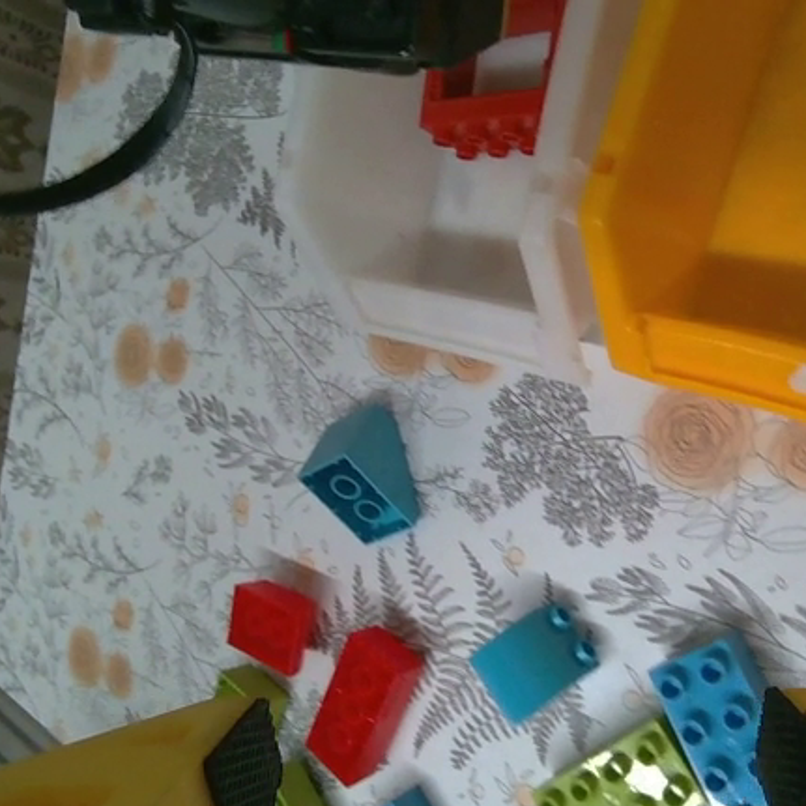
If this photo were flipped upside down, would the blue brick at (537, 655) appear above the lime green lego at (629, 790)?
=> No.
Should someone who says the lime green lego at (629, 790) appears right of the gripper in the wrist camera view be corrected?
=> No.
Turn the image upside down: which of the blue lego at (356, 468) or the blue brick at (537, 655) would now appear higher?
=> The blue brick.
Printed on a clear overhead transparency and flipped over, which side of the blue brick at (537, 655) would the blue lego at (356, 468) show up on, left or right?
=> Right.
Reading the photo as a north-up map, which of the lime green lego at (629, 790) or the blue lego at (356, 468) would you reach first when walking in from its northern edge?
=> The blue lego.
